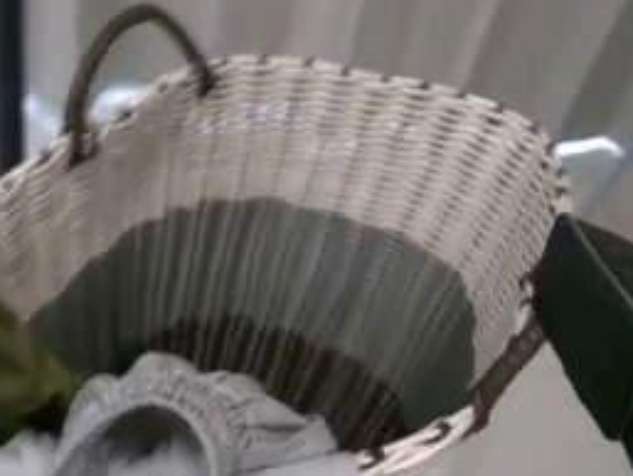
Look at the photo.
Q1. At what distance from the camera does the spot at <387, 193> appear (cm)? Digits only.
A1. 74.0

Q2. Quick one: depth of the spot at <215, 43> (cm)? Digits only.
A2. 125.2

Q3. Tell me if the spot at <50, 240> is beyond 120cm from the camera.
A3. no

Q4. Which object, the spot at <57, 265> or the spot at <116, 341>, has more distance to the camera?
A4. spot at <116, 341>

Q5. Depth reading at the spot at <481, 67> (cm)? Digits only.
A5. 133.1

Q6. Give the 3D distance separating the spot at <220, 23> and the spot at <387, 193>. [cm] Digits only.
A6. 61.7

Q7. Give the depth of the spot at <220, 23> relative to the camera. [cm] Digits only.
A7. 124.0

